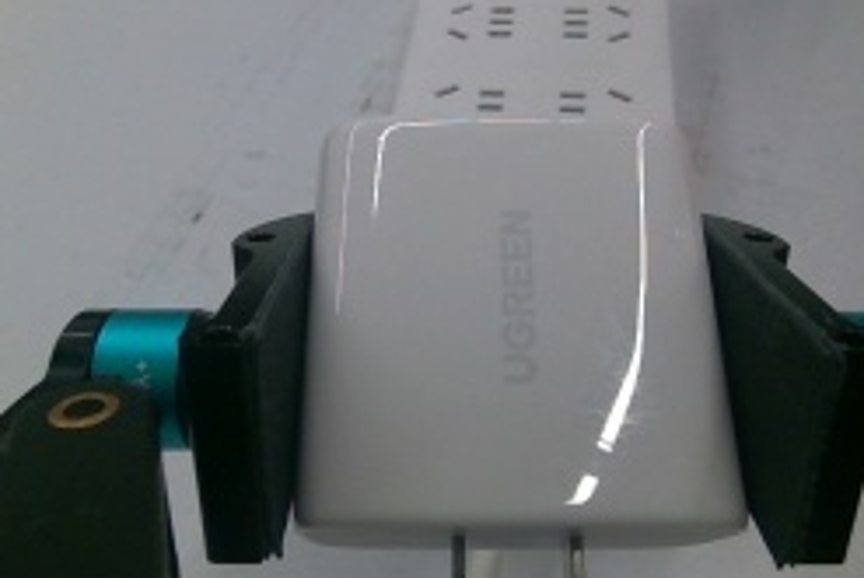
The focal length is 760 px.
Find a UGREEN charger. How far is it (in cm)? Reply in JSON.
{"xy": [519, 422], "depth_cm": 8.6}
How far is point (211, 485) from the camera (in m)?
0.079
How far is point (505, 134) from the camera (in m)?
0.102
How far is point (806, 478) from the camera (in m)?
0.075
